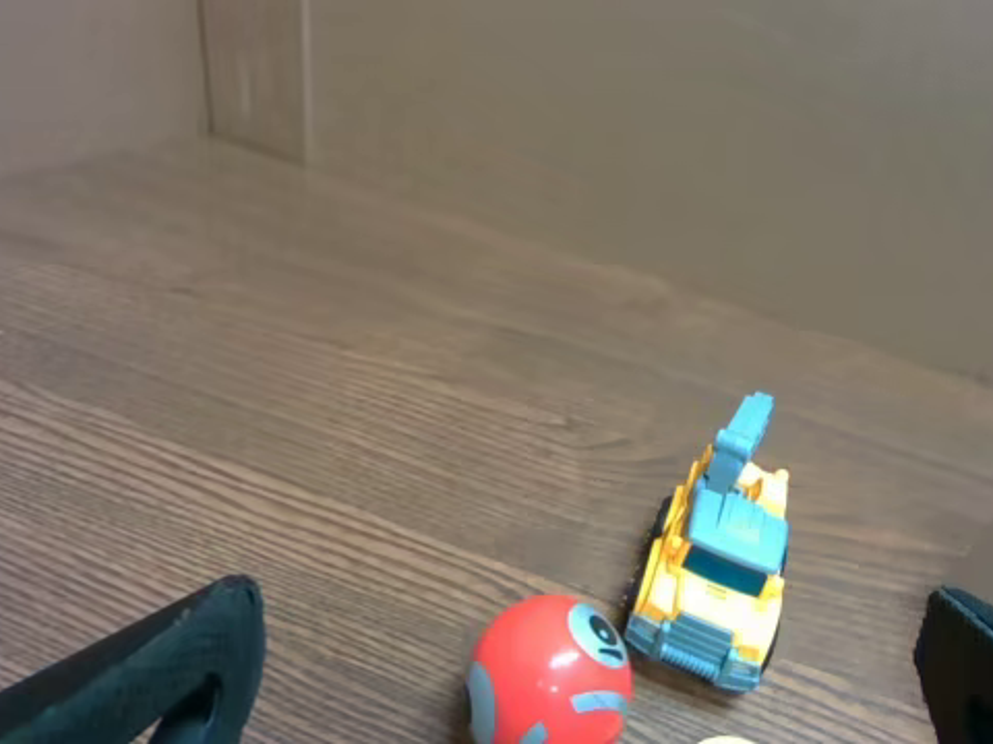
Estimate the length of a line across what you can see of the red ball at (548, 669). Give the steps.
Real size: about 5.3 cm
Edge pixels: (470, 669), (629, 669)
Size in the image = 629 - 470 = 159 px
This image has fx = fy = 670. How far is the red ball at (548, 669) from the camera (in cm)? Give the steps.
Depth = focal length * real size / size in the image = 670 * 5.3 / 159 = 22.3 cm
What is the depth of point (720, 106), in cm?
54.5
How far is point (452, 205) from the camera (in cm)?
64.4
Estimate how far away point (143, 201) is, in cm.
52.7
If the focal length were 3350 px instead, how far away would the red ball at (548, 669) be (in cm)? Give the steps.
Depth = focal length * real size / size in the image = 3350 * 5.3 / 159 = 111.7 cm
